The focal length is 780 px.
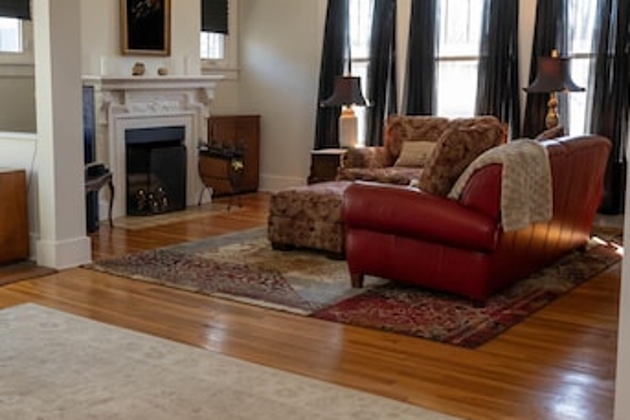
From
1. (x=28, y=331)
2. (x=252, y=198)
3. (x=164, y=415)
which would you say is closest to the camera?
(x=164, y=415)

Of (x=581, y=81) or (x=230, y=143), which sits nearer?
(x=581, y=81)

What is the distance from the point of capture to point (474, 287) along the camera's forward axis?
168 inches

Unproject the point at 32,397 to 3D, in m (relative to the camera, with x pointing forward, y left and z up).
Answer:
(3.02, 1.10, -0.73)

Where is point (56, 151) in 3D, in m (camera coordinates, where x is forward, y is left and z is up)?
(5.08, 1.71, 0.39)

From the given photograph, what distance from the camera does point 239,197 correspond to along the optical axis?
8429 millimetres

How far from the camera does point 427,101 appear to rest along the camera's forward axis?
25.0 ft

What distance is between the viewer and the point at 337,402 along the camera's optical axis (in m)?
3.04

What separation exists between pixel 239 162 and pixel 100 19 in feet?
6.12

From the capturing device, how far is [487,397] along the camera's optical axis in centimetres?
317

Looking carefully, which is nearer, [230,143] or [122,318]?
[122,318]

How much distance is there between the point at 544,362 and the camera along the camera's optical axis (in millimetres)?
3590

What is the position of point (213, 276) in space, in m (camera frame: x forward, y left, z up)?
(4.95, 0.64, -0.42)

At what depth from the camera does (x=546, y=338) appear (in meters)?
3.92

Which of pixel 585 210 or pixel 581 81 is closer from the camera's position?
pixel 585 210

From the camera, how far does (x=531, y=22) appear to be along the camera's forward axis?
7.01m

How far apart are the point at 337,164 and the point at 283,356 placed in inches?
153

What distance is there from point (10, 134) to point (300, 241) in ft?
7.09

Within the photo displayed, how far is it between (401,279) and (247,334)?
107 centimetres

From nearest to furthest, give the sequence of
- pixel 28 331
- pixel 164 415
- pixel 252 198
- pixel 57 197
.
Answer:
pixel 164 415, pixel 28 331, pixel 57 197, pixel 252 198

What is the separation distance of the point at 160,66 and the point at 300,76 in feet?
5.63

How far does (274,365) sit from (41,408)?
39.4 inches

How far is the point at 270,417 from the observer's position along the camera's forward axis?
9.48 ft
